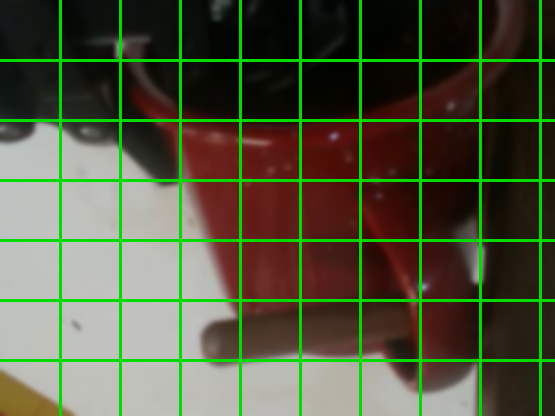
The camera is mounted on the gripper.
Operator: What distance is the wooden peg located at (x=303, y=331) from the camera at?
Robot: I'd say 0.137m.
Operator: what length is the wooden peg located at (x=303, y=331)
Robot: I make the wooden peg located at (x=303, y=331) about 0.044m.
